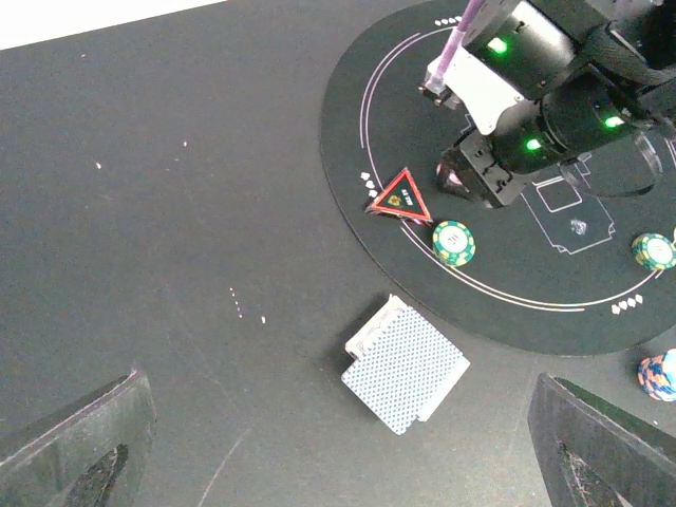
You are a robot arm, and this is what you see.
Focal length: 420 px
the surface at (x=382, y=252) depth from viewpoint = 40.9cm
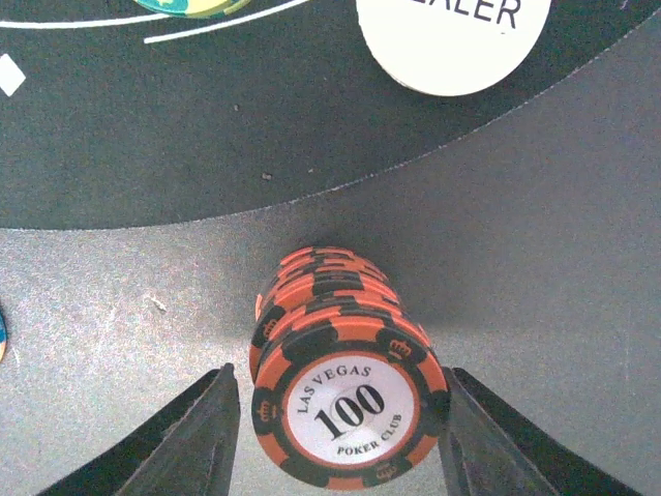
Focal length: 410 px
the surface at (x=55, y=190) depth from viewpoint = 10.6cm
